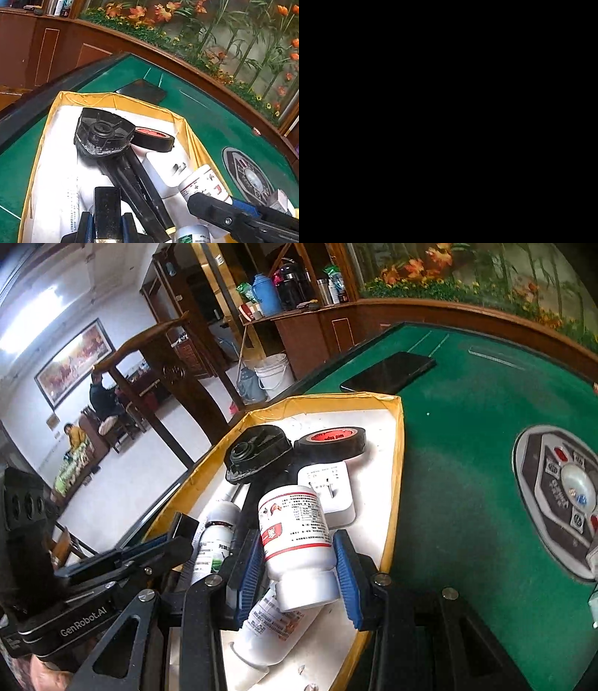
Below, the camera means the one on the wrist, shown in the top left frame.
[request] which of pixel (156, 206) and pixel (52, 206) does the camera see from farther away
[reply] Pixel (156, 206).
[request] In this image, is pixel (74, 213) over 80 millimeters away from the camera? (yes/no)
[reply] Yes.
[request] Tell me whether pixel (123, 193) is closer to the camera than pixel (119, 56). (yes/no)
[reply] Yes.
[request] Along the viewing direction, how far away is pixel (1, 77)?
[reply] 1279 millimeters.
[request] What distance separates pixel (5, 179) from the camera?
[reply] 131 millimeters.
